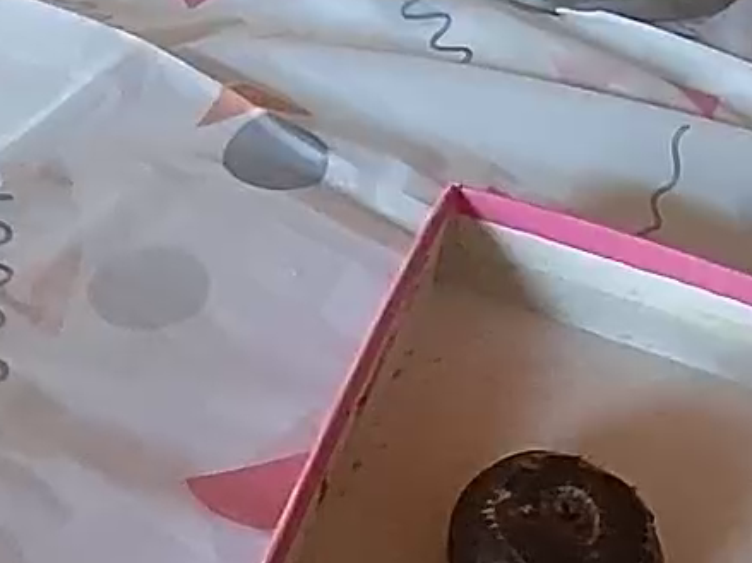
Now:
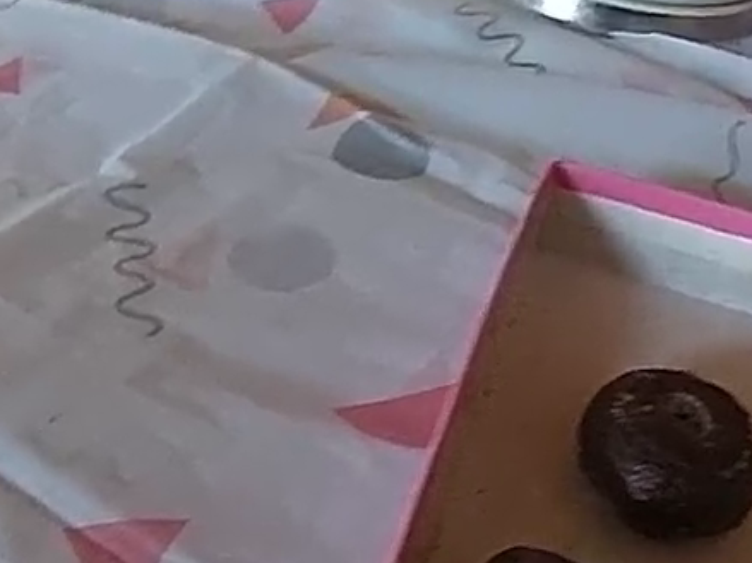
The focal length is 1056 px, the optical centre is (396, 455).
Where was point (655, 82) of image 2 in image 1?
[595, 75]
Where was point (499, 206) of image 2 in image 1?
[399, 222]
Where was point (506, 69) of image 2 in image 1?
[428, 55]
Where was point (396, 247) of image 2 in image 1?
[276, 275]
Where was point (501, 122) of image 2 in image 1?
[414, 121]
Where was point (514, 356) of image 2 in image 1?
[391, 418]
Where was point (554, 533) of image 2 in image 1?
out of view
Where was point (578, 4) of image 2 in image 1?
out of view
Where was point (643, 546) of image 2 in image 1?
out of view
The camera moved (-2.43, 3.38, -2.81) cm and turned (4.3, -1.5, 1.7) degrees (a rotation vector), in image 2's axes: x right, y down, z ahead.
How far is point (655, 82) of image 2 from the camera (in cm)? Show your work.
In image 1: (595, 75)
Lens distortion: too large to triangulate
Estimated depth ≈ 36.2 cm
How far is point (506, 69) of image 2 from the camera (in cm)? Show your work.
In image 1: (428, 55)
Lens distortion: too large to triangulate
Estimated depth ≈ 36.0 cm
